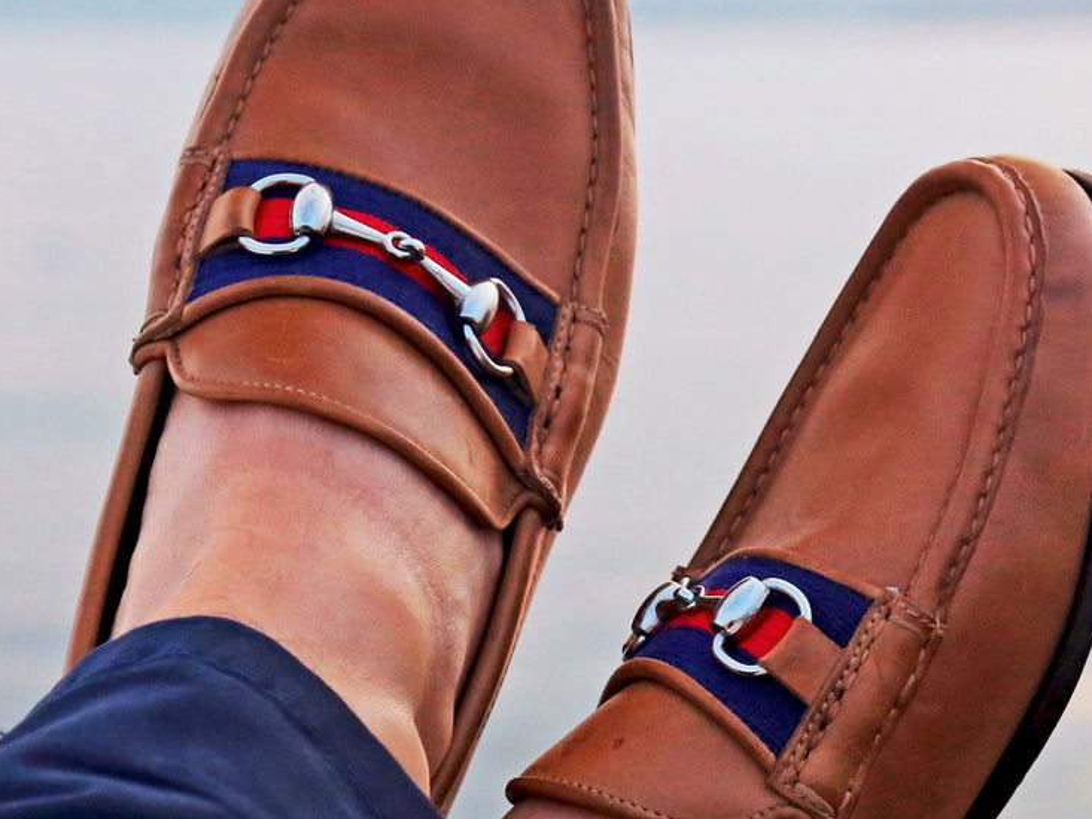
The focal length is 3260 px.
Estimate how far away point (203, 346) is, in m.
0.670
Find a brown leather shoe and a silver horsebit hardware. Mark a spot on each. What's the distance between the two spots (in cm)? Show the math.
Brown leather shoe: at (852, 763), depth: about 62.8 cm
Silver horsebit hardware: at (398, 249), depth: about 69.4 cm
Offset across the image: about 14.1 cm
Depth offset = 69.4 - 62.8 = 6.6 cm
Distance = sqrt(offset across the image^2 + depth offset^2) = sqrt(14.1^2 + 6.6^2) = 15.6 cm
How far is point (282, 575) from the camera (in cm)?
59.0
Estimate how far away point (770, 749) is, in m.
0.625
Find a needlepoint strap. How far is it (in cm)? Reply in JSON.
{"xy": [385, 265], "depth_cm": 69.2}
